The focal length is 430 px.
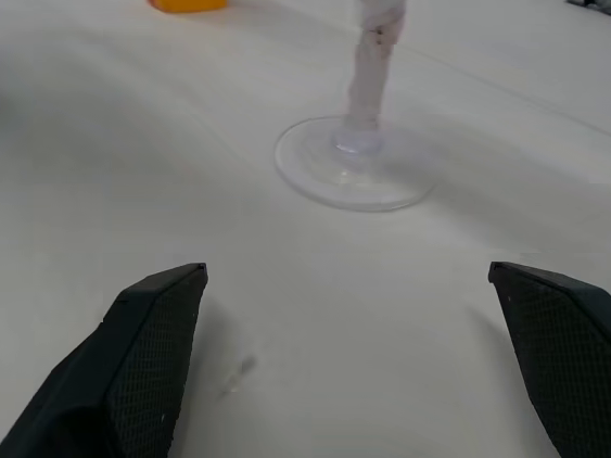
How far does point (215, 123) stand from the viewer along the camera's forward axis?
0.198 meters

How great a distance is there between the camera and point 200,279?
94 mm

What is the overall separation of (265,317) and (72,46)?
0.226m

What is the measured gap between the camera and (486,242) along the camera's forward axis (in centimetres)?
15.2

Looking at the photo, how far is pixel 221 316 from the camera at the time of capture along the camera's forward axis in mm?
116

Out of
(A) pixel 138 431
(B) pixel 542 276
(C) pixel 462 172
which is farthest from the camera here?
(C) pixel 462 172

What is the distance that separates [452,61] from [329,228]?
204mm

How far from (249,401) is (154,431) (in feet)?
0.109

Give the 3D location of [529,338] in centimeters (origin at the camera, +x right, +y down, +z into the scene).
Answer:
(4.5, 2.2, 8.5)

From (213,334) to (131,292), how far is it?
4.1 cm

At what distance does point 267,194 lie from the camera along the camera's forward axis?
6.41 inches

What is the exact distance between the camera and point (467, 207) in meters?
0.168

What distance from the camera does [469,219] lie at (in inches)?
6.38

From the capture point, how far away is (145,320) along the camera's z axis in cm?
6.9

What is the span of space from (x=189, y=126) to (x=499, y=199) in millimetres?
138

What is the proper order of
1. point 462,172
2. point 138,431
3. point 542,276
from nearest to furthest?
point 138,431
point 542,276
point 462,172

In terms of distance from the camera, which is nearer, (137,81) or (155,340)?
(155,340)

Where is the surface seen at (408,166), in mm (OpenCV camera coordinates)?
(45, -27, 186)

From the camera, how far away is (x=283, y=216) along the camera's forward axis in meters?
0.154

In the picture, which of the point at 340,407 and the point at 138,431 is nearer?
the point at 138,431

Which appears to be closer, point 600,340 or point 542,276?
point 600,340

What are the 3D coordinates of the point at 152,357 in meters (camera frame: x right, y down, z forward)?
(-0.025, 0.021, 0.069)

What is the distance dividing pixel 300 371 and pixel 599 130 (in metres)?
0.228
